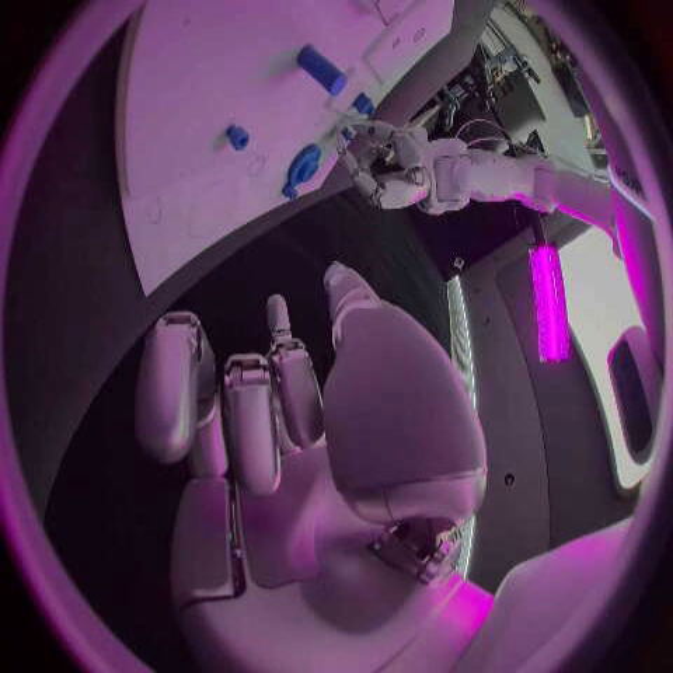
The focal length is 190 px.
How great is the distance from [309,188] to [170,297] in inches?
12.31

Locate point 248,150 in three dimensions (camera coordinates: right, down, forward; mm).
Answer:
(-81, -145, 140)

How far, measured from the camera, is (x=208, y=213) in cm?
15.8

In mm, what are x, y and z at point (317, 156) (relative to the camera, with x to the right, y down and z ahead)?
(-21, -217, 236)

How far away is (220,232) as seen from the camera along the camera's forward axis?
20.4 centimetres

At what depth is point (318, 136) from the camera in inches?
8.42

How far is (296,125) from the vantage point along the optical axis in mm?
161

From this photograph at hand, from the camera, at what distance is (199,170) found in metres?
0.11

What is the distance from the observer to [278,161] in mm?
194

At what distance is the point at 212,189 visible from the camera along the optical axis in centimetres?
13.9

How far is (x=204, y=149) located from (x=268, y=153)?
89 mm

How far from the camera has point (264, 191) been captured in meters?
0.22

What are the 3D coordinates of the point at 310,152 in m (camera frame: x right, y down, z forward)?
(-0.030, -0.209, 0.219)

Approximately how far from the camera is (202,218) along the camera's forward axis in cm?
15.5

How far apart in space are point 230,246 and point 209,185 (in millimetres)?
166

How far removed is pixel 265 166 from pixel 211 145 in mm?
93
